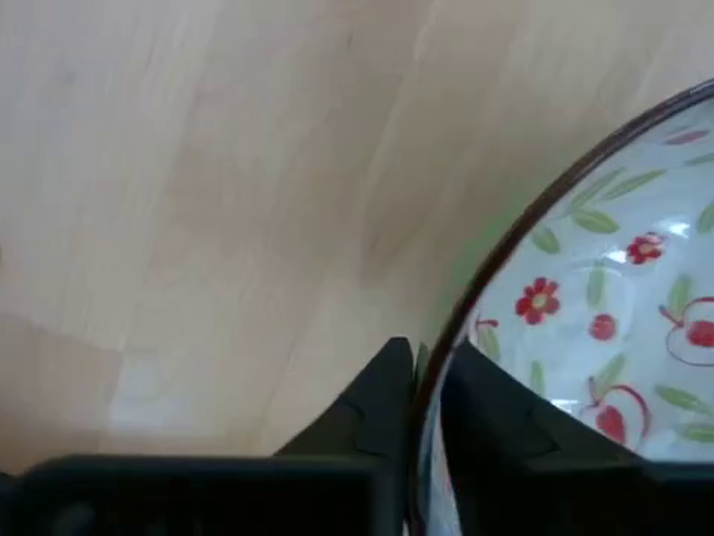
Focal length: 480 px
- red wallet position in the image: not visible
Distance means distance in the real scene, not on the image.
- pixel <634, 166>–pixel <695, 72> distance: 24 mm
- red-floral mini bowl in view: true
